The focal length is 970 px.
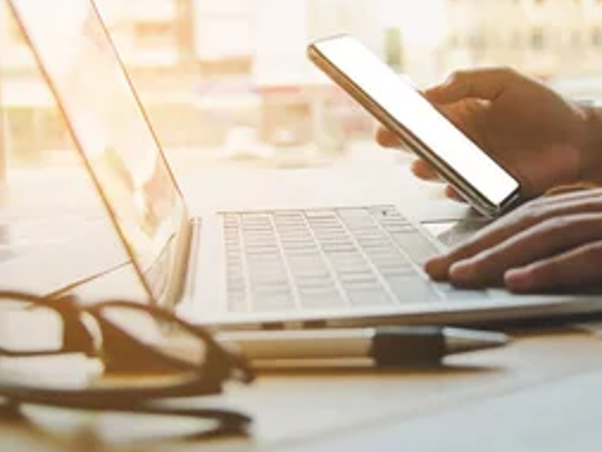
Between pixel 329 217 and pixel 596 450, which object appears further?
pixel 329 217

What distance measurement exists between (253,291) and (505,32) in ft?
15.2

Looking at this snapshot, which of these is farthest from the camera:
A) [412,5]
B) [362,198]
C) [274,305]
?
[412,5]

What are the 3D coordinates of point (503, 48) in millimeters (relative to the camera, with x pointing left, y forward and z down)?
(-1057, 4998, -931)

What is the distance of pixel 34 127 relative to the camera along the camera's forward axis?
1.62 m

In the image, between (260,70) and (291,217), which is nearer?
(291,217)

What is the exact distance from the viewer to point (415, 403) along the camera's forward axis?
422 mm

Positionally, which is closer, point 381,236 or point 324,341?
point 324,341

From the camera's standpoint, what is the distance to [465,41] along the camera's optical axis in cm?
466

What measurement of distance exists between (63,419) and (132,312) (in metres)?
0.05

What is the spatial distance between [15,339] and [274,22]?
2333 mm

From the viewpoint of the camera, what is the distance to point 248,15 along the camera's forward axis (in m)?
2.98

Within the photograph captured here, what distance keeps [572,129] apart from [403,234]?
312 millimetres

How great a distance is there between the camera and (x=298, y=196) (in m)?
1.13

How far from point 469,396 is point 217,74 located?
119 inches

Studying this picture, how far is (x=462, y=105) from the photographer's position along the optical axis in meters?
1.06

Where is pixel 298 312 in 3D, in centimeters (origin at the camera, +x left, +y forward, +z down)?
(0, 52, 5)

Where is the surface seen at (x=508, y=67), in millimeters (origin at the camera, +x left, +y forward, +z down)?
(-225, 1041, -173)

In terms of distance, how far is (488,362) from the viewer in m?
0.47

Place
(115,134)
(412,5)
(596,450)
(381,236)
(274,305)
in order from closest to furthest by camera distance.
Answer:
1. (596,450)
2. (274,305)
3. (115,134)
4. (381,236)
5. (412,5)

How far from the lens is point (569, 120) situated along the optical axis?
1003mm

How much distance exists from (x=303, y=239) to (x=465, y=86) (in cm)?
34

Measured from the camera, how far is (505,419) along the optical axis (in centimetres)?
35
